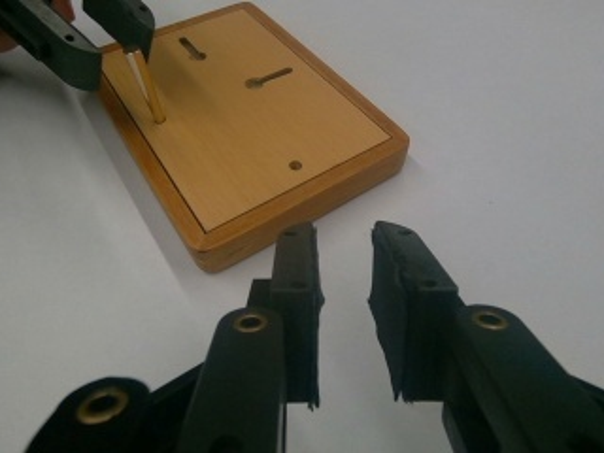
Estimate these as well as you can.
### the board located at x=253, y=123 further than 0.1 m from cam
Yes

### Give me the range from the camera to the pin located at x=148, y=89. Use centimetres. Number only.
20.6

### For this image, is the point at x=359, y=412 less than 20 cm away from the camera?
Yes

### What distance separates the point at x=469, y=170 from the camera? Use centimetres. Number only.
22.0

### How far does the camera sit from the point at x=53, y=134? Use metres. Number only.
0.237

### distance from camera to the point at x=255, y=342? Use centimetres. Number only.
6.4

